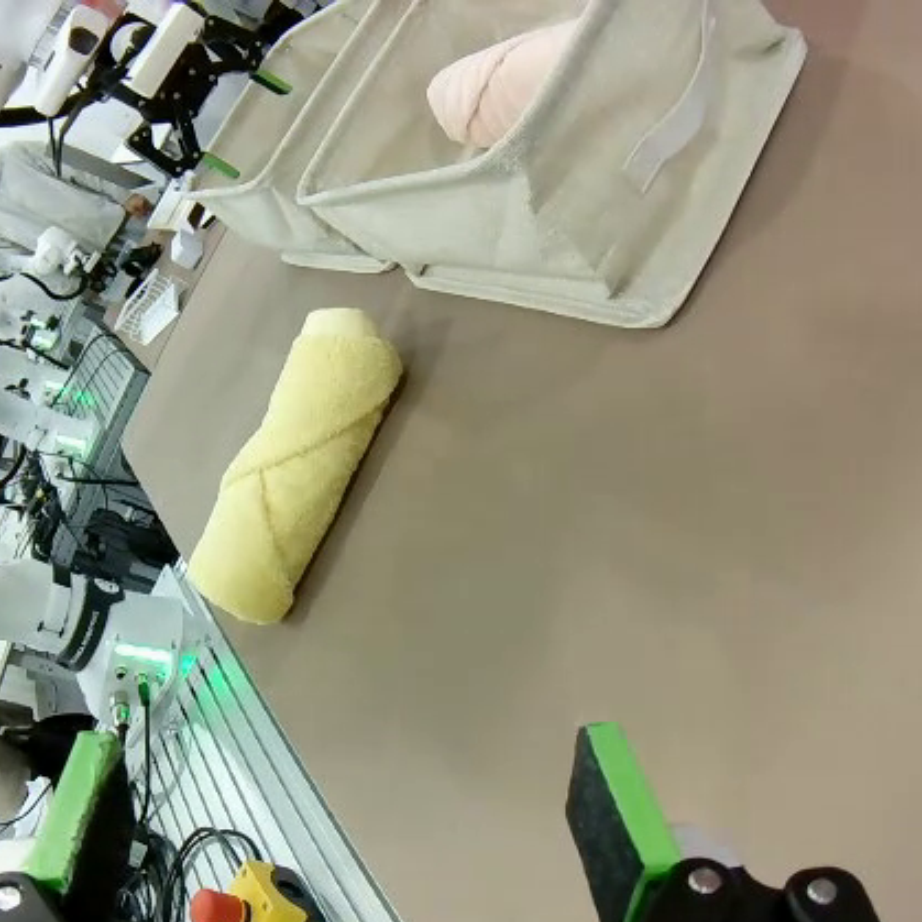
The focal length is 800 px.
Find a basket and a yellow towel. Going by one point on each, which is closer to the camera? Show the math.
Basket: pixel (584, 218), depth ≈ 33.1 cm
Yellow towel: pixel (298, 463), depth ≈ 52.7 cm
Comparison: 33.1 < 52.7
Answer: basket
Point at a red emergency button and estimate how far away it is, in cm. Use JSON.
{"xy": [236, 907], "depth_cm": 62.3}
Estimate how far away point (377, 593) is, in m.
0.49
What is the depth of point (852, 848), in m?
0.22
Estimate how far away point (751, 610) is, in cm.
28.9
